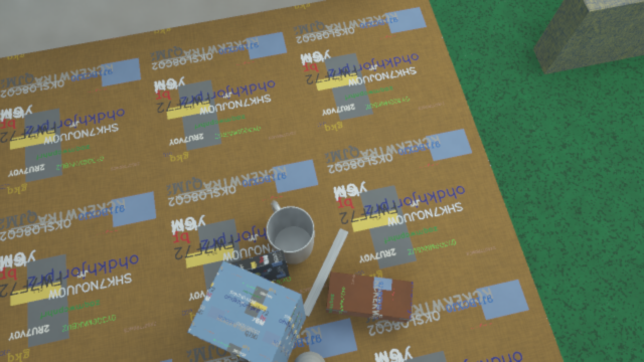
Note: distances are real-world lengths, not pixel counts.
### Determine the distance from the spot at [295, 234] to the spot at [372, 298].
7.4 in

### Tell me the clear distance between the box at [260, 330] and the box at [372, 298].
1.4 in

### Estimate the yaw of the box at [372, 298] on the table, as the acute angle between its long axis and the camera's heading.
83°

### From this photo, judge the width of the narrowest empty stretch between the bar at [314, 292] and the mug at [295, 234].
1.1 in

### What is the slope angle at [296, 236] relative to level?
0°

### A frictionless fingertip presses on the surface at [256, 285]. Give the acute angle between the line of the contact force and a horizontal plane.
90°

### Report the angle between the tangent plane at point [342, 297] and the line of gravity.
90°

